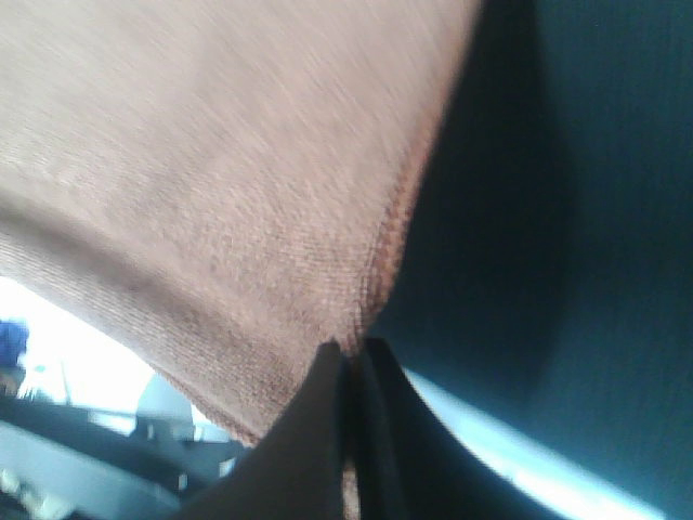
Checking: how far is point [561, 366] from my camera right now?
182 mm.
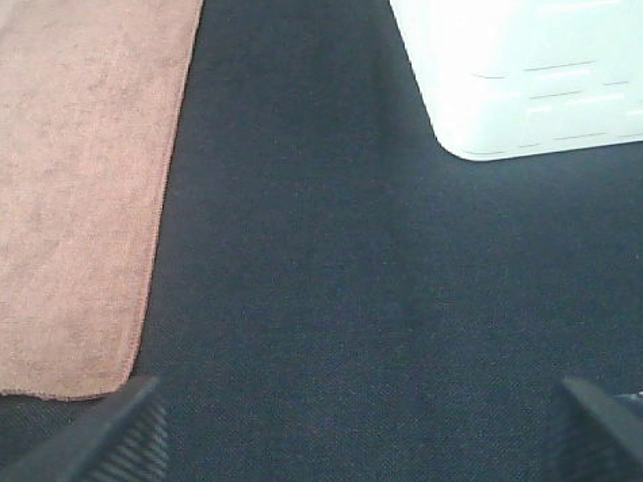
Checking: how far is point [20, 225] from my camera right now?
459 mm.
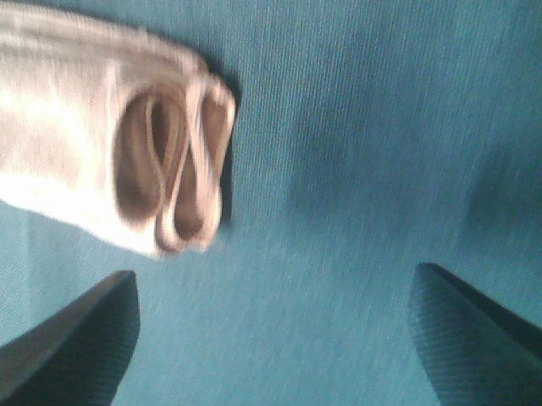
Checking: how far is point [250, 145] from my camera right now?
183 mm.
